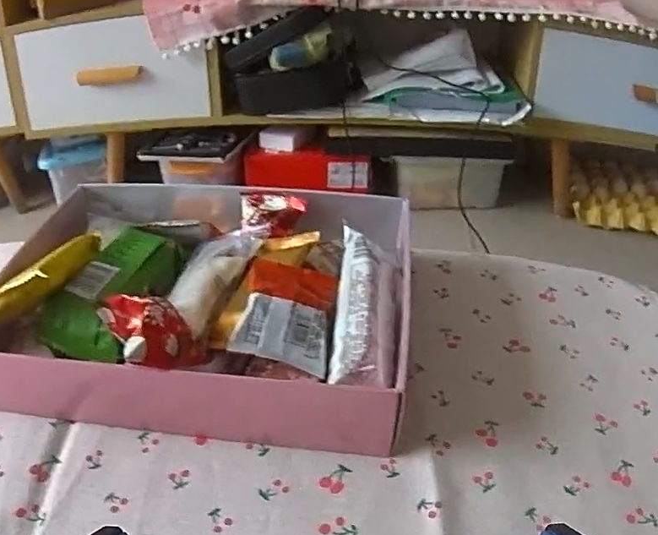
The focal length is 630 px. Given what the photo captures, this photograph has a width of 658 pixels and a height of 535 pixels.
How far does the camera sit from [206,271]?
373 mm

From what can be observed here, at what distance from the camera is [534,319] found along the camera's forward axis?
1.315ft

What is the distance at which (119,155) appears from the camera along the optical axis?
1163mm

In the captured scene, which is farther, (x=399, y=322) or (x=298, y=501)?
(x=399, y=322)

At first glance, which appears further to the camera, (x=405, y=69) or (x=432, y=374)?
(x=405, y=69)

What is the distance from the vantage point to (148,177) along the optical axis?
1.286 meters

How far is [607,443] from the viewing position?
309 mm

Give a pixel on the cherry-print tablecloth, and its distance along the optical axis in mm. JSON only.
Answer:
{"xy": [546, 414], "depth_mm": 328}

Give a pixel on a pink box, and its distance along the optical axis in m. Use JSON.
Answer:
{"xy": [182, 401], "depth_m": 0.300}

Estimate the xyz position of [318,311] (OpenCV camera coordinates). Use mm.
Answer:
(-5, 23, 338)

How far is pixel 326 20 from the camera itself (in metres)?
0.997

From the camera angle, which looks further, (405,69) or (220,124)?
(220,124)

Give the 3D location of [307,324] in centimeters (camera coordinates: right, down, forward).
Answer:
(-1.1, 3.0, 32.9)

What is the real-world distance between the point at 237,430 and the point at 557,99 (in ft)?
3.021

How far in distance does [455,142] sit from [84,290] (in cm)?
85.8

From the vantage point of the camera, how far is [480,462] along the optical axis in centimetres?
30.0

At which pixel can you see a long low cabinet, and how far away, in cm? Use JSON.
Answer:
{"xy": [187, 85], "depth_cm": 105.5}

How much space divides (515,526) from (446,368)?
112 millimetres

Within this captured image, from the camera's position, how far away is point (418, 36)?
3.541ft

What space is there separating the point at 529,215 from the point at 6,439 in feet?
3.464
